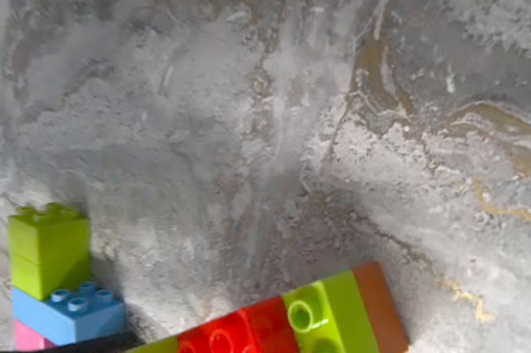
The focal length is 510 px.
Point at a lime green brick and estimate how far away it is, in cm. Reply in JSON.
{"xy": [327, 318], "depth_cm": 15.1}
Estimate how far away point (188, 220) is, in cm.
24.0
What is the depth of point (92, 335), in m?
0.266
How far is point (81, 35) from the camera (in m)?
0.268
